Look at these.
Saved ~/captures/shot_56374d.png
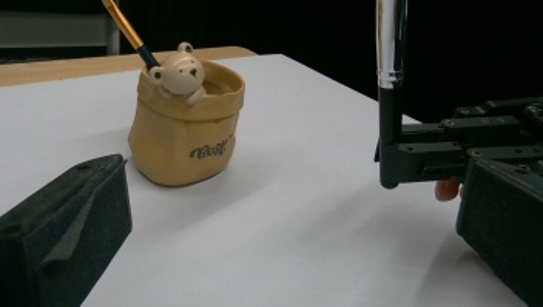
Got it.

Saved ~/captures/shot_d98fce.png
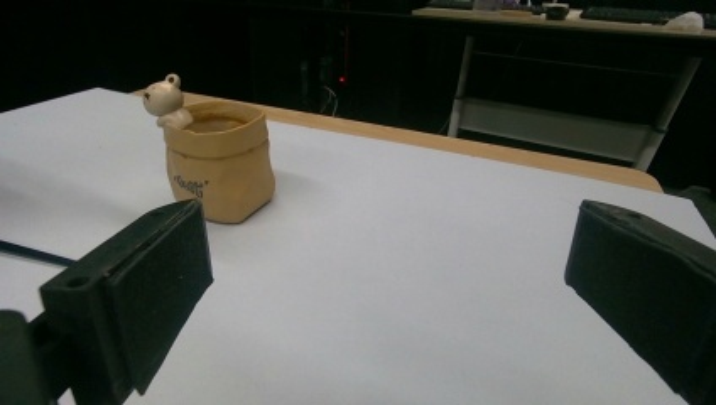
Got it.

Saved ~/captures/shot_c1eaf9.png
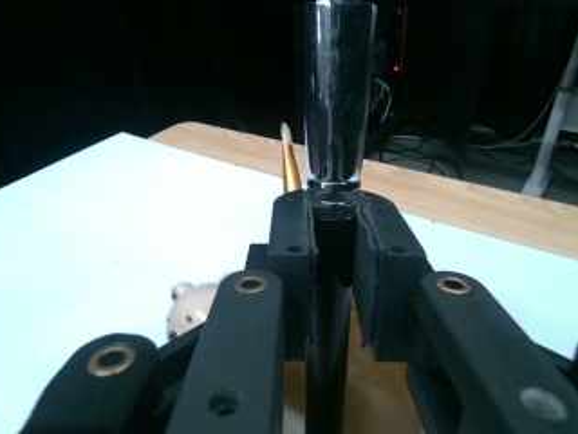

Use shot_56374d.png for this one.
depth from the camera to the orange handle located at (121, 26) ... 223 millimeters.
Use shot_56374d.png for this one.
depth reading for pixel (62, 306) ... 61 millimeters.
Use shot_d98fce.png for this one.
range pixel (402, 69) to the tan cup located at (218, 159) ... 1532 millimeters.
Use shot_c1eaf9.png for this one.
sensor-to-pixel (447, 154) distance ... 1777 millimeters.
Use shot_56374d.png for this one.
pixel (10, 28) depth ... 1329 millimeters.
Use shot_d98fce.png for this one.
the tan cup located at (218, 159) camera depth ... 256 millimeters.
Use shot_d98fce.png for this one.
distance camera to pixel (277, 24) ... 1405 millimeters.
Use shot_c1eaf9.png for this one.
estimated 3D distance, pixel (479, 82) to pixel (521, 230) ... 1261 millimeters.
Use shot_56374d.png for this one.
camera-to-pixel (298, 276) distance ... 219 millimeters.
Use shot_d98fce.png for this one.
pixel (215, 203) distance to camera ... 272 millimeters.
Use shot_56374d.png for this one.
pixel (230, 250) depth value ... 222 millimeters.
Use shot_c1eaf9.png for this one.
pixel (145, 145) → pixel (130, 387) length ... 448 millimeters.
